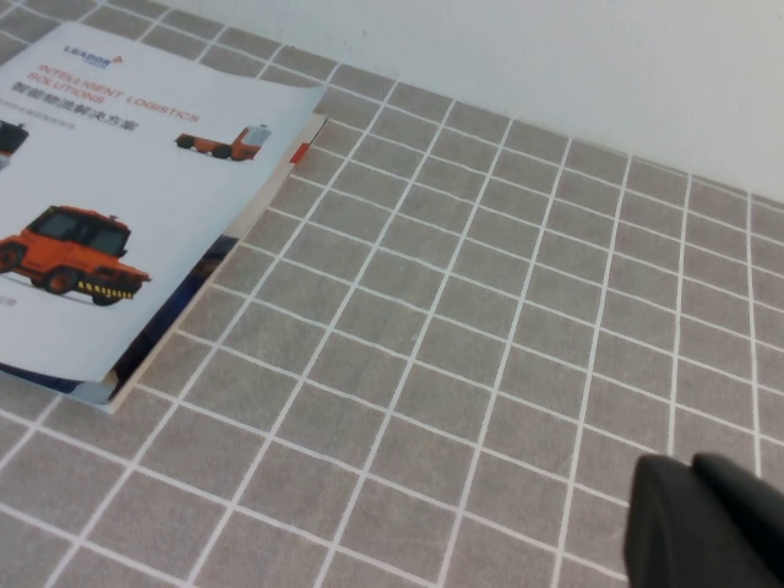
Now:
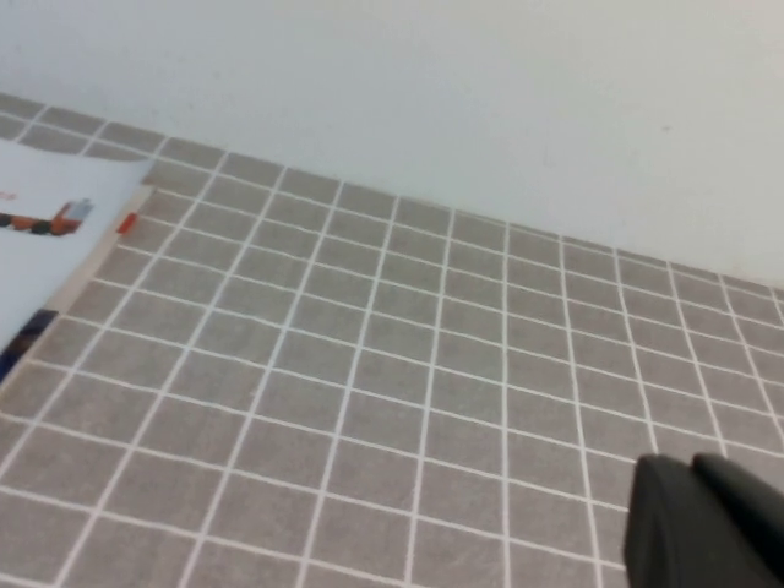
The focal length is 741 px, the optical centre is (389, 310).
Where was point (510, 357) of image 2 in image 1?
[683, 325]
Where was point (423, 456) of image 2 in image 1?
[583, 422]
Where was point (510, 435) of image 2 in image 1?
[678, 411]
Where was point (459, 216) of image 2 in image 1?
[637, 163]
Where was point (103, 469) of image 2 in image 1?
[275, 398]
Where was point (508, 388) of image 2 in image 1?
[680, 360]
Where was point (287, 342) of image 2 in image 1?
[449, 288]
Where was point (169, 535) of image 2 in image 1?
[334, 470]
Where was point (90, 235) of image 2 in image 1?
[266, 163]
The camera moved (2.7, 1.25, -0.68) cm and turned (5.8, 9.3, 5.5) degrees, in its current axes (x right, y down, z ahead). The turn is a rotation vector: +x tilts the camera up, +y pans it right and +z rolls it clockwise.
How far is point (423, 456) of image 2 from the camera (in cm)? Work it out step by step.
Same point in image 1: (583, 422)
Lens distortion: small
Without the rotation = (583, 422) rotated by (-5.8, -9.3, -5.5) degrees = (474, 482)
Disparity in x = 474 - 423 = 51 px
Pixels from centre = 474 - 389 = 85 px
Depth = (focal length × move right - pixels from centre × move ahead) / disparity = (741 × 2.7 - 85 × (-0.68)) / 51 = (2000.7 - (-57.8)) / 51 = 2058.5 / 51 = 40.4 cm
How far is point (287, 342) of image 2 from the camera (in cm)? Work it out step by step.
Same point in image 1: (449, 288)
Lens distortion: small
Without the rotation = (449, 288) rotated by (-5.8, -9.3, -5.5) degrees = (330, 363)
Disparity in x = 330 - 287 = 43 px
Pixels from centre = 330 - 389 = -59 px
Depth = (focal length × move right - pixels from centre × move ahead) / disparity = (741 × 2.7 - (-59) × (-0.68)) / 43 = (2000.7 - 40.12) / 43 = 1960.58 / 43 = 45.6 cm
